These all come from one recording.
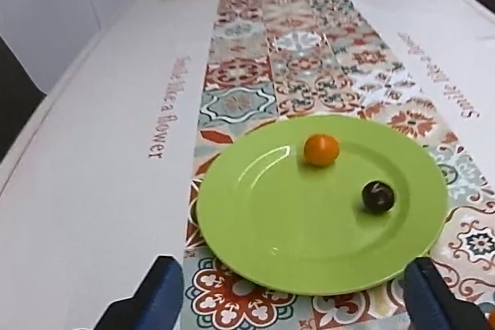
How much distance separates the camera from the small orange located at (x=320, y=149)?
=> About 15.1 inches.
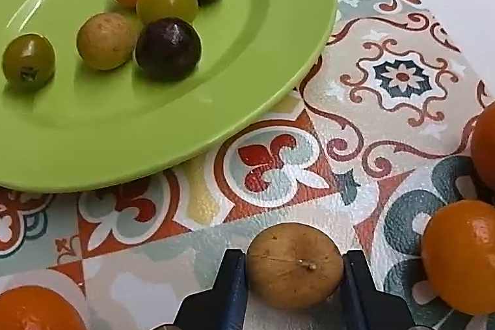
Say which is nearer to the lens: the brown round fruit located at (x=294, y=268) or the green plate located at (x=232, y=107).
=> I'd say the brown round fruit.
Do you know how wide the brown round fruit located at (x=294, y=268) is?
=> 1.1 inches, roughly.
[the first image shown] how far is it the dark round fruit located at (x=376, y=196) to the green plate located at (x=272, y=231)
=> ~3.7 inches
